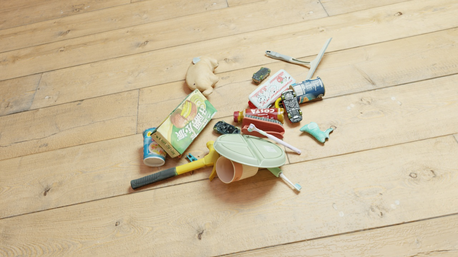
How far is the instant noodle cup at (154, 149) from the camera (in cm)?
111.5
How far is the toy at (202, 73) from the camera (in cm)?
131.0
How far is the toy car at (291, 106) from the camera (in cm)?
114.3
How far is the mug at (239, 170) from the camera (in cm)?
100.8
